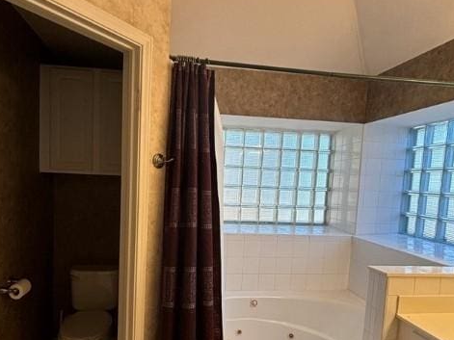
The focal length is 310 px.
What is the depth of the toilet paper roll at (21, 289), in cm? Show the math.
Edge pixels: (9, 289), (31, 289)
Actual size ~ 11.7 cm
Apparent size = 31 - 9 = 22 px
Distance = focal length * actual size / apparent size = 310 * 11.7 / 22 = 164.9 cm
